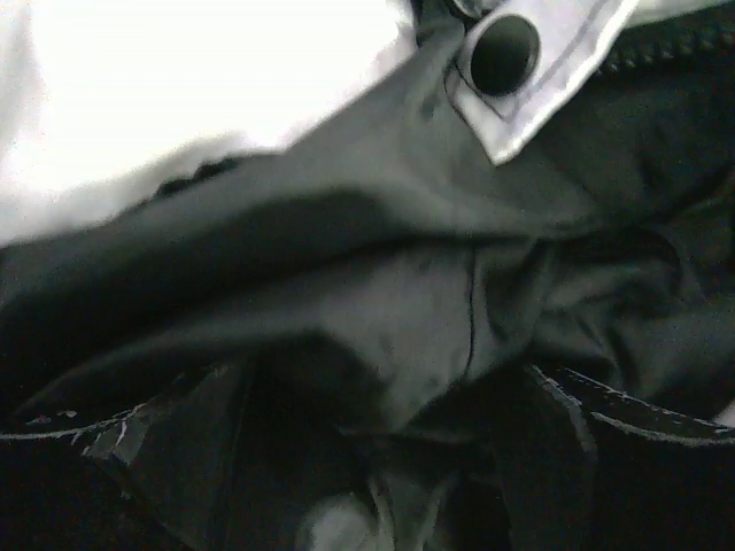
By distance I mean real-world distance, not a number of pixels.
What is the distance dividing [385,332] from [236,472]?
63 mm

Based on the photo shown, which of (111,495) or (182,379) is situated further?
(182,379)

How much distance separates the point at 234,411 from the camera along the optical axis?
0.12 metres

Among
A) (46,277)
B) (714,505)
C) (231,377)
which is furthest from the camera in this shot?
(231,377)

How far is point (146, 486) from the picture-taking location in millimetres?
75

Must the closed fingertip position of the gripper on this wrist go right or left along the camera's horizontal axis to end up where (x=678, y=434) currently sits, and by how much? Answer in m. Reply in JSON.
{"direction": "right", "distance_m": 0.043}

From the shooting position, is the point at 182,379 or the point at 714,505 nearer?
the point at 714,505

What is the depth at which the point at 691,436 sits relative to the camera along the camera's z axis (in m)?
0.06

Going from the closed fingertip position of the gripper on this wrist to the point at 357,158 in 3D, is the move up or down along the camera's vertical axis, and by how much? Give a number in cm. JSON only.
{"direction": "up", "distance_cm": 4.1}

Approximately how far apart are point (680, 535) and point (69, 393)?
10.3 cm

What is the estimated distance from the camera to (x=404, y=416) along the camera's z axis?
0.10m

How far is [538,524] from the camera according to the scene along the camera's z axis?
9.5 cm

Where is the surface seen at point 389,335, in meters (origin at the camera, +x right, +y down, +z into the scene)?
(0.005, 0.012, 0.095)

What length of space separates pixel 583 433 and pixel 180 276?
7.8cm

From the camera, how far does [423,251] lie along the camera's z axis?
0.324 ft

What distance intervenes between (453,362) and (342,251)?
35 mm

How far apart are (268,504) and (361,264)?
8.1cm

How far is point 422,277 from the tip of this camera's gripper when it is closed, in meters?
0.06

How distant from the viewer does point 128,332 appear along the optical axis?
9.2 cm

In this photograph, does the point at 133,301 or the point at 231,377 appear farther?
the point at 231,377

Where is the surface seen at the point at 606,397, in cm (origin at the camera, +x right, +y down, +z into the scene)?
(4.6, 2.3, 8.5)

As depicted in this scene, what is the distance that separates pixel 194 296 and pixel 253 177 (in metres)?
0.03

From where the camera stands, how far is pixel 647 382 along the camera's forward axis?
0.12m

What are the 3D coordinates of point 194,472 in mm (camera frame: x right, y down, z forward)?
(-37, 41, 95)

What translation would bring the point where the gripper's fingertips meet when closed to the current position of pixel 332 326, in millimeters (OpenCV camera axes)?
(-7, -9, -59)

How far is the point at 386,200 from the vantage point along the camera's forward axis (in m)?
0.09

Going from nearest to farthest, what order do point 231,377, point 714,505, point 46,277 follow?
1. point 714,505
2. point 46,277
3. point 231,377
